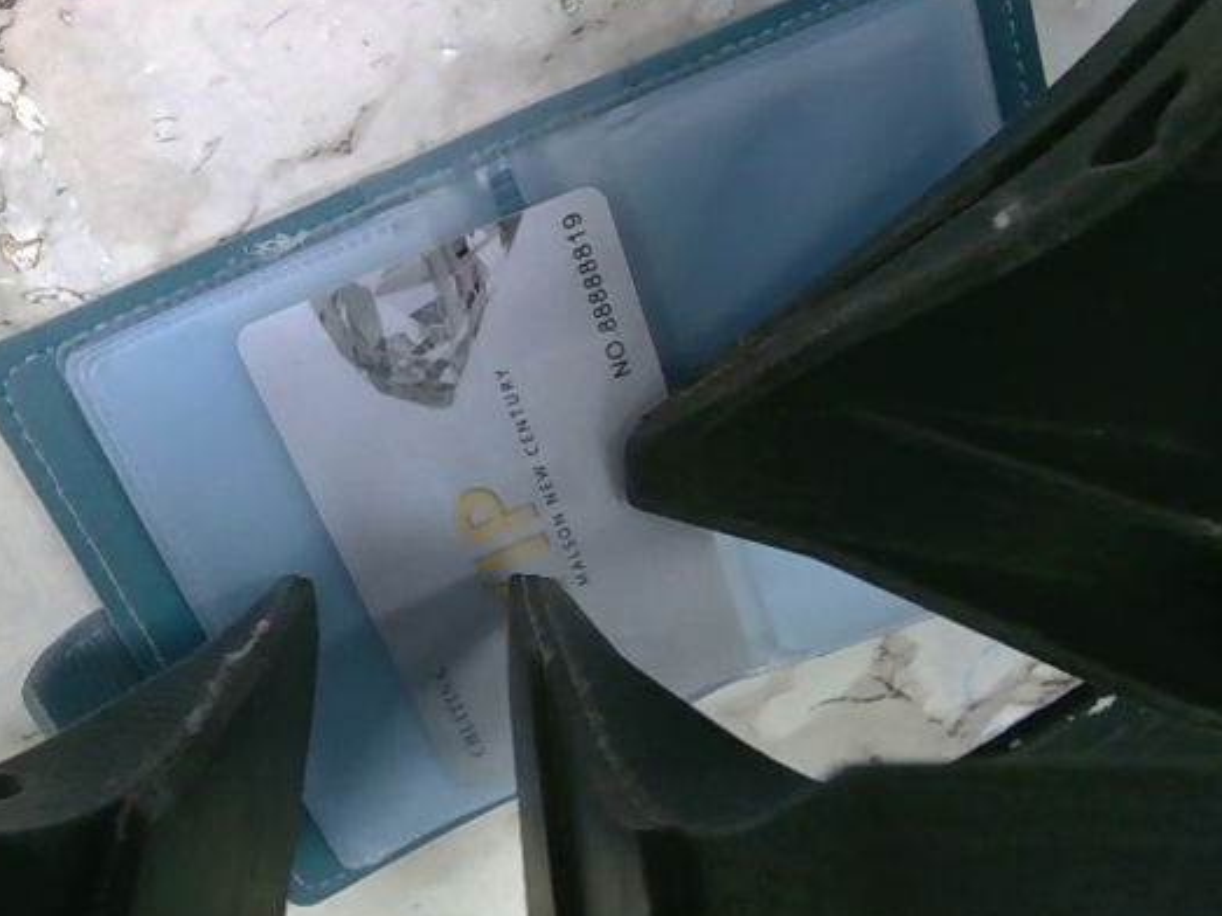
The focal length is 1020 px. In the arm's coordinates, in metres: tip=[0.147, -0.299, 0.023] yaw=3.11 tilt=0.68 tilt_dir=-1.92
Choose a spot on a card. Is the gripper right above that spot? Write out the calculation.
Card: pixel (459, 377)
Spot straight below the gripper: (408, 585)
Gap right in the image ≈ 0.007 m
Gap up in the image ≈ 0.032 m
Image right, in the arm's axes = (cos(yaw), sin(yaw)) = (cos(3.11), sin(3.11)) = (-1.000, 0.032)
Image up, in the arm's axes = (-sin(yaw), cos(yaw)) = (-0.032, -1.000)
Move = gap right × image right + gap up × image up = 0.007 × (-1.000, 0.032) + 0.032 × (-0.032, -1.000) = (-0.008, -0.032) m
New position = tip + move = (0.147, -0.299) + (-0.008, -0.032) = (0.139, -0.331) m
Length of the move = √((-0.008)² + (-0.032)²) = 0.033 m
Lined up (within 0.02 m)? 0.033 ≥ 0.02, so no
